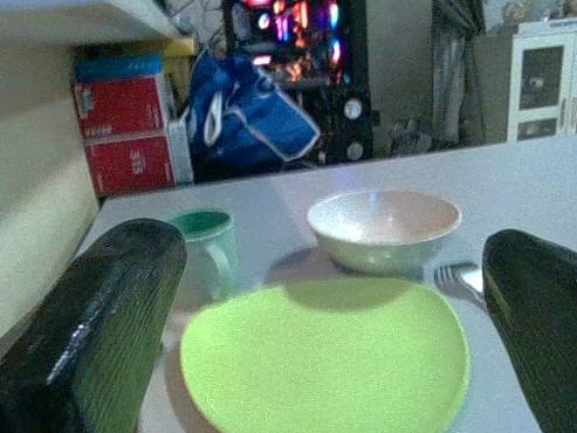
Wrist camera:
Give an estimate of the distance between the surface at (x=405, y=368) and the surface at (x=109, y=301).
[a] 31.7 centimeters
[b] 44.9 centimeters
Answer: a
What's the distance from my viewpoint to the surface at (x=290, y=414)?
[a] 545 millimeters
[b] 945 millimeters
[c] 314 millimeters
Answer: c
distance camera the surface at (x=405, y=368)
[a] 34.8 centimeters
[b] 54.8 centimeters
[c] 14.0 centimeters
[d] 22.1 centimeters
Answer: a
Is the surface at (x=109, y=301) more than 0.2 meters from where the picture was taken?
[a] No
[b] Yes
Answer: a
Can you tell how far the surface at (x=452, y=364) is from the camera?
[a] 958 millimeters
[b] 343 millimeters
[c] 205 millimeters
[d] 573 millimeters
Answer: b
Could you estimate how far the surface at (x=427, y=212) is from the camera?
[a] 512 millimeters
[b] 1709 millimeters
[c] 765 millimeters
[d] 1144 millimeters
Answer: a
